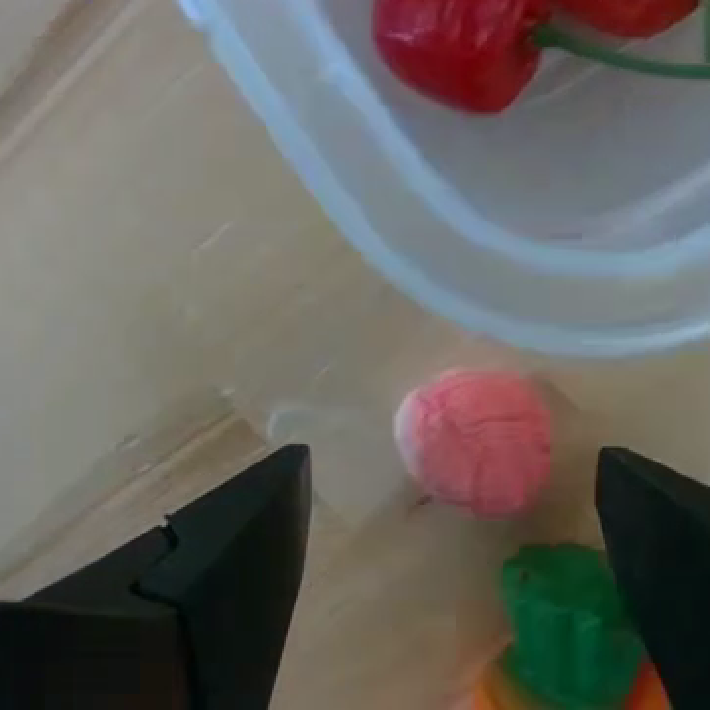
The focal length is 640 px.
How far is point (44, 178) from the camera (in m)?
0.116
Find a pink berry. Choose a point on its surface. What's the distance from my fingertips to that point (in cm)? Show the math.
Where the fingertips would meet: pixel (457, 472), depth ≈ 11.0 cm
Pink berry: pixel (474, 434), depth ≈ 11.5 cm
Forward = object depth − fingertip depth = 11.5 − 11.0 = 0.5 cm
Right of the fingertips ≈ 0.4 cm
Down from the fingertips ≈ -0.6 cm
Distance = √(forward² + right² + down²) = √(0.5² + 0.4² + (-0.6)²) = 0.9 cm
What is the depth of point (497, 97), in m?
0.102
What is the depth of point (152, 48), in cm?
11.3
